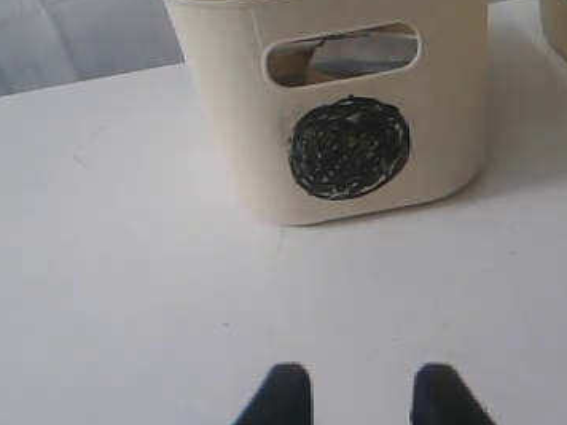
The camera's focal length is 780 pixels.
### How far back from the lens is the circle bin at pixel [336, 56]?
approximately 53.9 cm

### Pixel [153, 366] and pixel [502, 185]: which of them is farther from the lens?
pixel [502, 185]

### Where along the depth axis is pixel [163, 333], counting from the camera?
approximately 43.5 cm

### Can you tell if pixel [8, 136] is more than 36 cm away from the camera?
yes

### Does pixel [518, 314] lie farther from the camera than pixel [217, 175]?
no

### Camera distance of pixel [42, 312]?
approximately 47.4 cm

### how far away is the circle bin at pixel [336, 56] from pixel [153, 366]
approximately 24.8 cm

